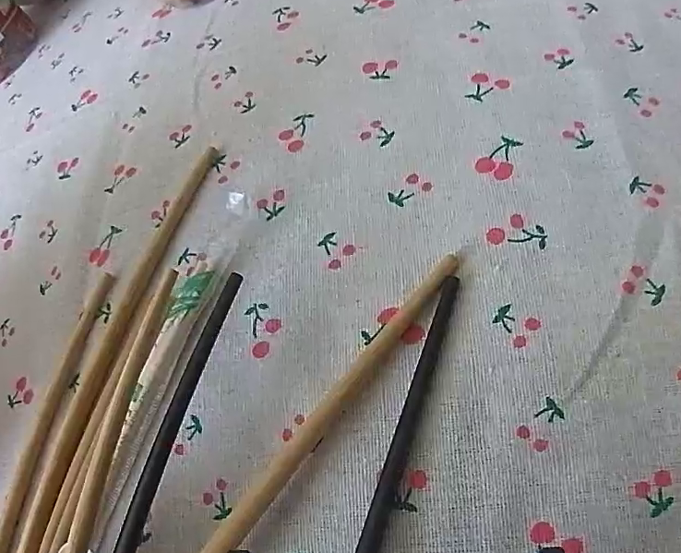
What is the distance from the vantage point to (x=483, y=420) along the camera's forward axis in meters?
0.14

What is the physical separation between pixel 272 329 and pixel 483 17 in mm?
149

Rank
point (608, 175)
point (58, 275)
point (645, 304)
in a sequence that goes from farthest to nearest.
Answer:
1. point (58, 275)
2. point (608, 175)
3. point (645, 304)

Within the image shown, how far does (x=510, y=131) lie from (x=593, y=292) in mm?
64

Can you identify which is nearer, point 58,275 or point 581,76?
point 581,76

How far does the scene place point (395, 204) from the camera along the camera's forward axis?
180 mm

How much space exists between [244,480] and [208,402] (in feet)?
0.09

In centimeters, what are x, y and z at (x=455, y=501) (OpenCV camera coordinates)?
(2.9, 5.7, 13.4)

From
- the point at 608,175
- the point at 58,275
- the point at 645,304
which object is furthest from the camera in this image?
the point at 58,275

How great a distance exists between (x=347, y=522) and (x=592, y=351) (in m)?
0.08

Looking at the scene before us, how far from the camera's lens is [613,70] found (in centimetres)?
18.1

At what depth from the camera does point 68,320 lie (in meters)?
0.21

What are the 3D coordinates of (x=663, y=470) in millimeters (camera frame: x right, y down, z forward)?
(81, 45, 120)

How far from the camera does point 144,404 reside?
17.3cm

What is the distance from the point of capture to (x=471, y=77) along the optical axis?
197mm

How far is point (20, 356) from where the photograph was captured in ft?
0.68

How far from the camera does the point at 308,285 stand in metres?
0.18

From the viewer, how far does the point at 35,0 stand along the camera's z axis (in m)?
0.33

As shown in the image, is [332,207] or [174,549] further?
[332,207]

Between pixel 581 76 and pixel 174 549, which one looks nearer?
pixel 174 549

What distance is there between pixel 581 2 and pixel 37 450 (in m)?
0.27

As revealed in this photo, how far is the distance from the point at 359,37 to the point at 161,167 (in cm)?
9.5

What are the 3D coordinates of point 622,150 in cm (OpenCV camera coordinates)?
(8.8, -4.5, 16.5)
